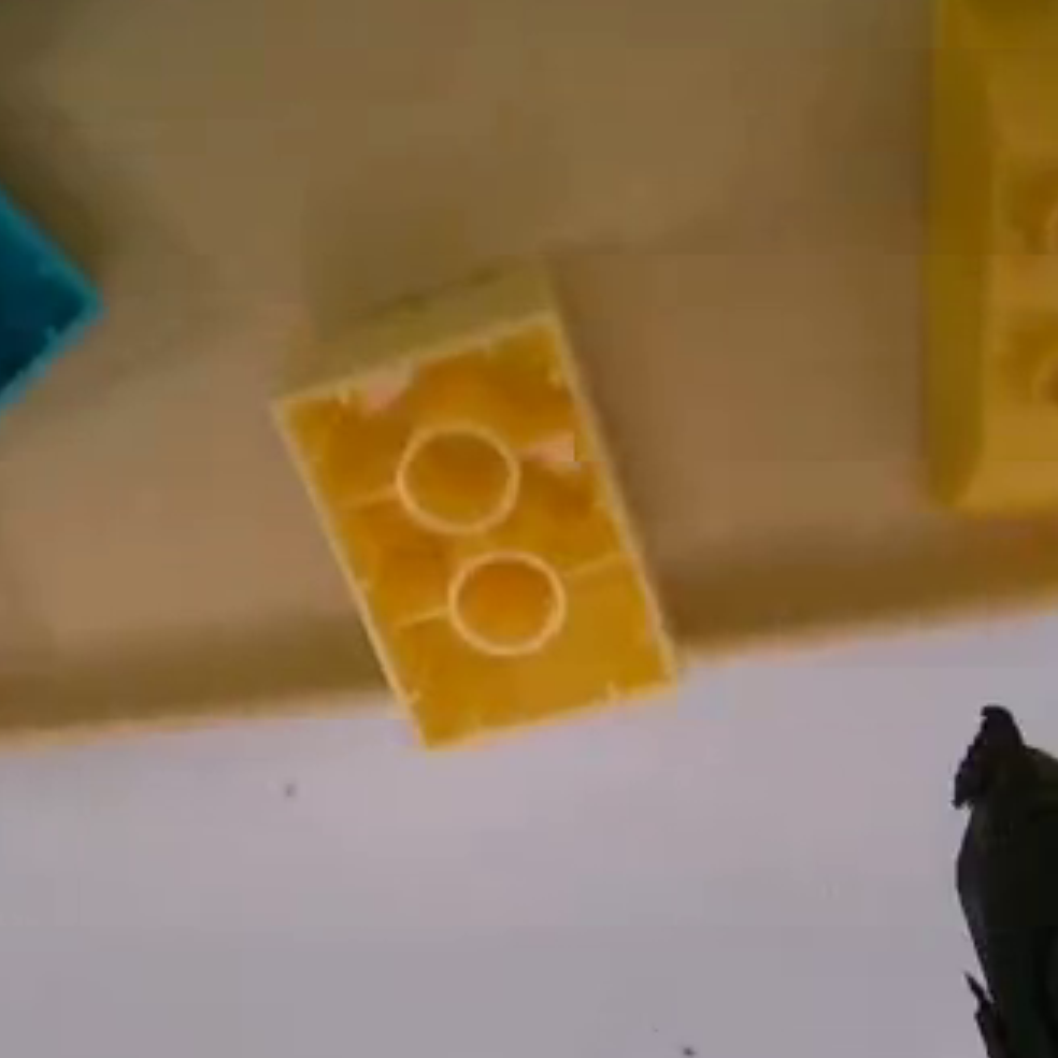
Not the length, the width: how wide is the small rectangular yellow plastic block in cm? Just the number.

3.2

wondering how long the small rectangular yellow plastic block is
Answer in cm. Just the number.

4.9

